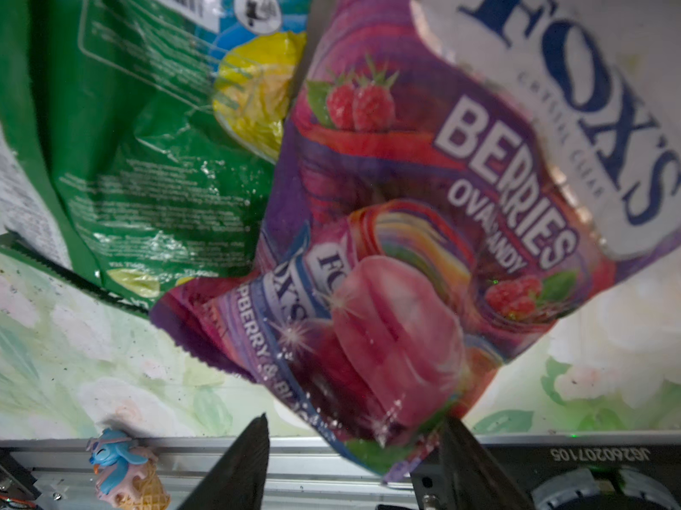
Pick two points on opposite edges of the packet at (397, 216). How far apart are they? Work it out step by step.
Real span ≈ 13.1 cm
Edge pixels: (215, 366), (599, 52)
Apparent span = √((599 − 215)² + (366 − 52)²) = 496 px
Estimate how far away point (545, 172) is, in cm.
6.7
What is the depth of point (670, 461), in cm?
10.8
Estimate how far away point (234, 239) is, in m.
0.113
